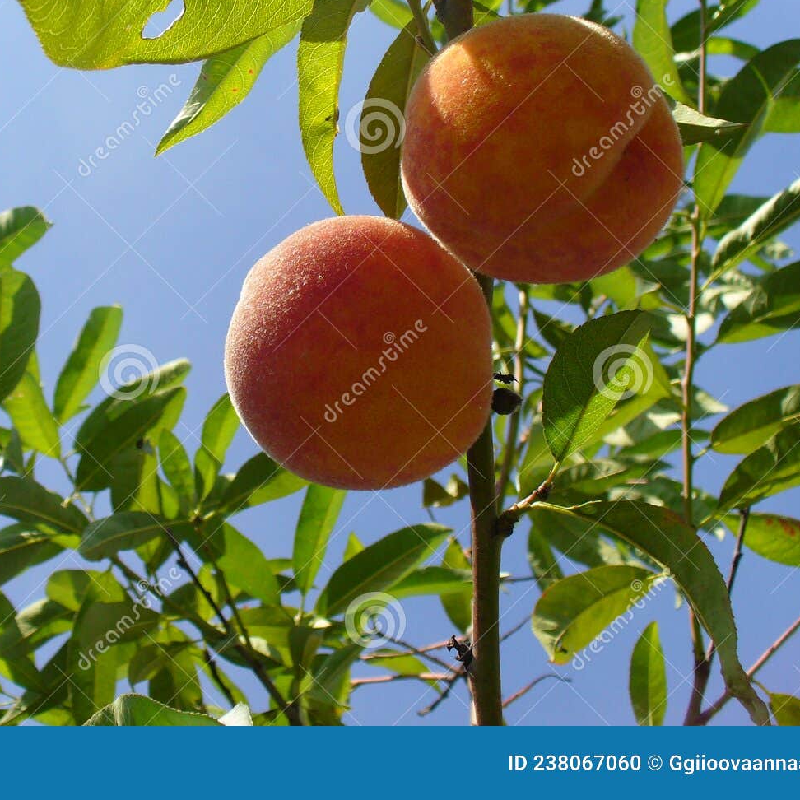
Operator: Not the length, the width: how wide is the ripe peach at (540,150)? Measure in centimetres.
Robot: 6.5 cm.
